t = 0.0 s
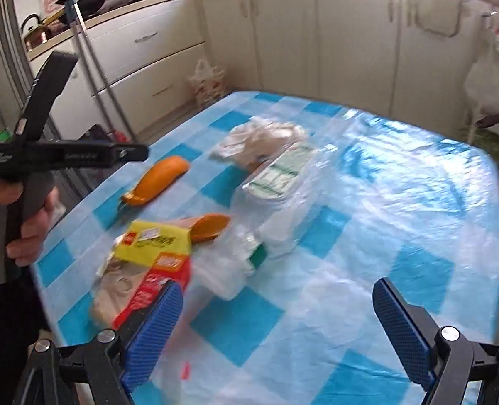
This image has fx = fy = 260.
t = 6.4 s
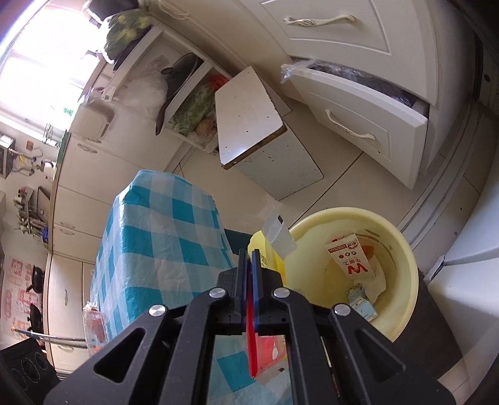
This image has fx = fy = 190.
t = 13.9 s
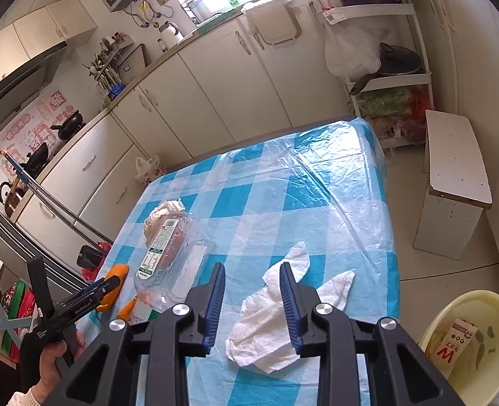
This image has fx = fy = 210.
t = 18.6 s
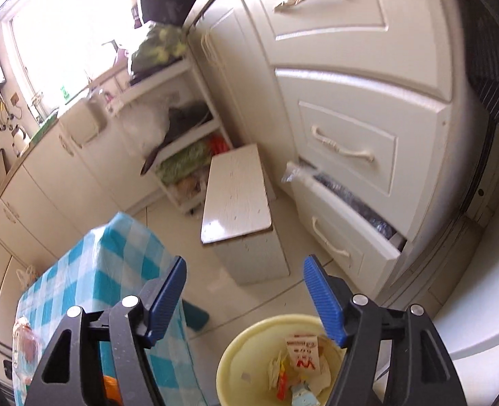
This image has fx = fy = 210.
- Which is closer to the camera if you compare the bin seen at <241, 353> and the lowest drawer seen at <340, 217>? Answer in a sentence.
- Between the lowest drawer seen at <340, 217> and the bin seen at <241, 353>, the nearer to the camera turns out to be the bin.
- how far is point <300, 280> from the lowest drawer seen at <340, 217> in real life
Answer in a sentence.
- Point <300, 280> lies at a distance from the lowest drawer seen at <340, 217> of about 300 mm.
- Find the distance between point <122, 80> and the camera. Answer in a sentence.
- The range from the camera to point <122, 80> is 704 mm.
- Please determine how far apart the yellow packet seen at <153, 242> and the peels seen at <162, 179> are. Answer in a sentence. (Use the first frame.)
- As the crow flies, the yellow packet seen at <153, 242> to the peels seen at <162, 179> is 110 mm.
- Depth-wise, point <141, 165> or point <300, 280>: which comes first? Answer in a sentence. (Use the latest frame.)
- Out of point <141, 165> and point <300, 280>, closest to the camera is point <300, 280>.
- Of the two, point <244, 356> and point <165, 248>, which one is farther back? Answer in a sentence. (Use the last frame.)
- Comparing how far point <244, 356> and point <165, 248> are from the camera, the farther is point <165, 248>.
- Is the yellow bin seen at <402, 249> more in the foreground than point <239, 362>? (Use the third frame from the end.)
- yes
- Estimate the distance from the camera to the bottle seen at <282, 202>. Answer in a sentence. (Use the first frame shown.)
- The camera sees the bottle seen at <282, 202> at a depth of 185 mm.
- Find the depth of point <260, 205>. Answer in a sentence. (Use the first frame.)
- From the lens, point <260, 205> is about 189 mm away.
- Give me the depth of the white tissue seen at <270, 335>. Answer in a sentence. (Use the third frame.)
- The z-distance from the camera to the white tissue seen at <270, 335> is 139 mm.
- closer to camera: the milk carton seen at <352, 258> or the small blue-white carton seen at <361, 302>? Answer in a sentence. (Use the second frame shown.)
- Of the small blue-white carton seen at <361, 302> and the milk carton seen at <352, 258>, the one nearer the lens is the small blue-white carton.
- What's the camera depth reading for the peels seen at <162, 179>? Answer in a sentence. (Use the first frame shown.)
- The camera is separated from the peels seen at <162, 179> by 297 mm.
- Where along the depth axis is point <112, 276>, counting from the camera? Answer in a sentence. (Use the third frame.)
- The estimated depth of point <112, 276> from the camera is 268 mm.
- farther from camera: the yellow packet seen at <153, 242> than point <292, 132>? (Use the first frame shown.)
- no
